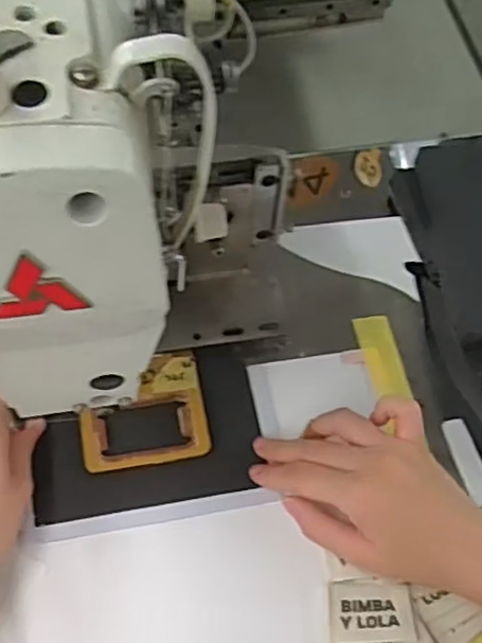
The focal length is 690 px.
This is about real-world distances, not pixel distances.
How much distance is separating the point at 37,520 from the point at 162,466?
0.085 m

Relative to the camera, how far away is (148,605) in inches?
15.43

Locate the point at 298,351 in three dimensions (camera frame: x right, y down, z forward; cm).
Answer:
(4.0, 2.2, 48.6)

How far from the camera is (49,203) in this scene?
234mm

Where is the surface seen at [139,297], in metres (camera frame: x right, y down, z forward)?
(-0.041, -0.009, 0.280)

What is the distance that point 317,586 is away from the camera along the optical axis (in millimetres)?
395

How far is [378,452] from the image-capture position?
1.275 feet

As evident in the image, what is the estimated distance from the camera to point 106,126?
0.237m

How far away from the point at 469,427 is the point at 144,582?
231 millimetres

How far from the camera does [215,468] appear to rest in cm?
43.5

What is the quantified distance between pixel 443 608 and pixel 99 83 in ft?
1.100

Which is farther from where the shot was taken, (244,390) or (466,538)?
(244,390)

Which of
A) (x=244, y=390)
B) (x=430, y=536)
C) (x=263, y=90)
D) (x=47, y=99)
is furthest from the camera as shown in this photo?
(x=263, y=90)

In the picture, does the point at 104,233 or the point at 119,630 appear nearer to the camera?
the point at 104,233

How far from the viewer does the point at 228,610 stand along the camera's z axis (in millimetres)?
390

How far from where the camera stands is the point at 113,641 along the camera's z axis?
0.382m

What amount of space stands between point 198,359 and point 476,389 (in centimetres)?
19.0

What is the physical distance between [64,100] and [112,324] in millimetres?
90

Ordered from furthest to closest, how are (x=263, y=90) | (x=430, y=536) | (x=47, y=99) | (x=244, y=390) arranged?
1. (x=263, y=90)
2. (x=244, y=390)
3. (x=430, y=536)
4. (x=47, y=99)

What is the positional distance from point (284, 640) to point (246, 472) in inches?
4.04

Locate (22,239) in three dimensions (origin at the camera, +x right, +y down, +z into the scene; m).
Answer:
(-0.076, -0.028, 0.242)

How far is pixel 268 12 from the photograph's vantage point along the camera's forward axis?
60.9cm

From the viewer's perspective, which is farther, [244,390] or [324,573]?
[244,390]
